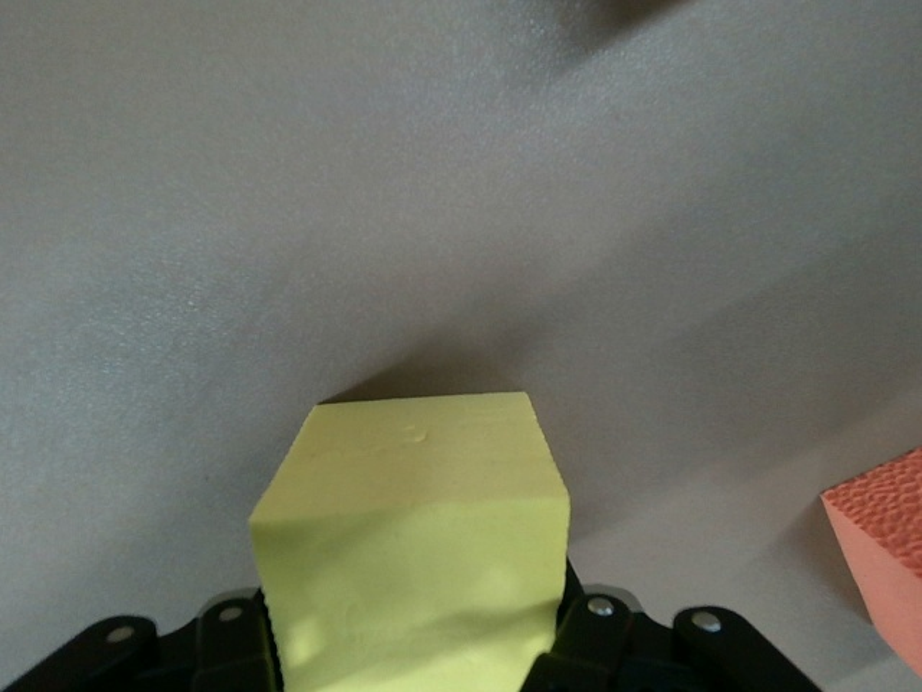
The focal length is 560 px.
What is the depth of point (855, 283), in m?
0.159
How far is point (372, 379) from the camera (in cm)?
16.1
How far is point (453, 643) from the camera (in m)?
0.113
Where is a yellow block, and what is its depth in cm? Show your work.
Position in the image: (411, 518)
Opposite edges: (254, 542), (565, 542)
Apparent size = 565 - 254 = 311 px
Actual size ~ 5.9 cm
Distance from the camera = focal length * actual size / apparent size = 560 * 5.9 / 311 = 10.6 cm
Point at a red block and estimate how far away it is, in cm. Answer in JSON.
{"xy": [875, 508], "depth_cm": 16.6}
